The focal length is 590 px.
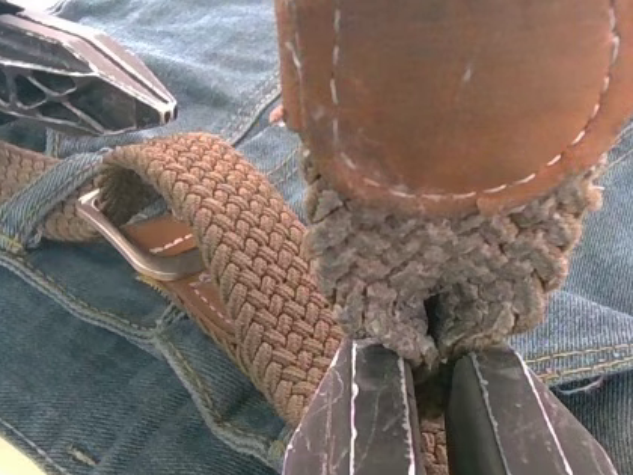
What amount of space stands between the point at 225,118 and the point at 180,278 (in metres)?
0.13

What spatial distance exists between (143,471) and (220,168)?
0.08 meters

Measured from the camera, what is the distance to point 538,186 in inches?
2.43

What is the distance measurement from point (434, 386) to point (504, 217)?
0.089 ft

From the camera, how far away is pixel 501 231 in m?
0.07

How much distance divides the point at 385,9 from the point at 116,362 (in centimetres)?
14.0

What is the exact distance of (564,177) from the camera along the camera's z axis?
0.06 metres

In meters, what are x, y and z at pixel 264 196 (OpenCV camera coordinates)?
(-0.011, -0.009, 0.138)

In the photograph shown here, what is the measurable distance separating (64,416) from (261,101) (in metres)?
0.15

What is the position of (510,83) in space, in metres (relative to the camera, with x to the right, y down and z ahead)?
(0.019, -0.015, 0.058)

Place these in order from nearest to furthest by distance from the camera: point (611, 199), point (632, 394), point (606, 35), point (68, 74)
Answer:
point (606, 35), point (632, 394), point (68, 74), point (611, 199)

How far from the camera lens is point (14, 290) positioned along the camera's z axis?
0.624 ft

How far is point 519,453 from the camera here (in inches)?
2.36

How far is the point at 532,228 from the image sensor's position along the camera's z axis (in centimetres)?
6.6

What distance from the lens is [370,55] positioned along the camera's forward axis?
0.190 feet

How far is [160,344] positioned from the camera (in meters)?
0.16

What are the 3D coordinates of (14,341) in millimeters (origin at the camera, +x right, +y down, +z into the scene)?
(-87, 30, 179)

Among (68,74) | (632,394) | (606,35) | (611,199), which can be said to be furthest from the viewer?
(611,199)

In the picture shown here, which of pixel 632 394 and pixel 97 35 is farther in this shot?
pixel 97 35

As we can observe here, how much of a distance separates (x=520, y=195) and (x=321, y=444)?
0.113ft

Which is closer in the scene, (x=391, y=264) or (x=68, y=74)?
(x=391, y=264)

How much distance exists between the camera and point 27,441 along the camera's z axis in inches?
6.35

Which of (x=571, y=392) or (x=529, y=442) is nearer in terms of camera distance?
(x=529, y=442)
